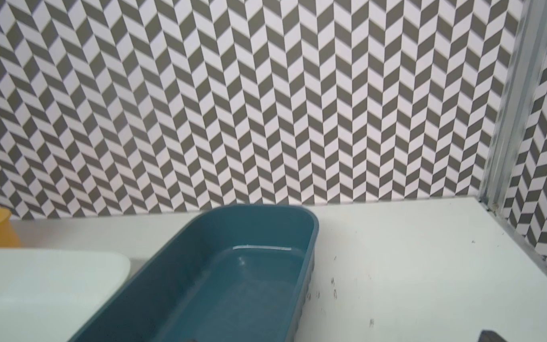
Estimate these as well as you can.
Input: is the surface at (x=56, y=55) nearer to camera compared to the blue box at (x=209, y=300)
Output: no
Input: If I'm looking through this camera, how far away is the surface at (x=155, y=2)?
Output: 427 mm
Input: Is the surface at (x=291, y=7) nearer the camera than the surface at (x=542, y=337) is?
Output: no
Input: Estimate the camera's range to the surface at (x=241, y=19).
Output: 420 mm
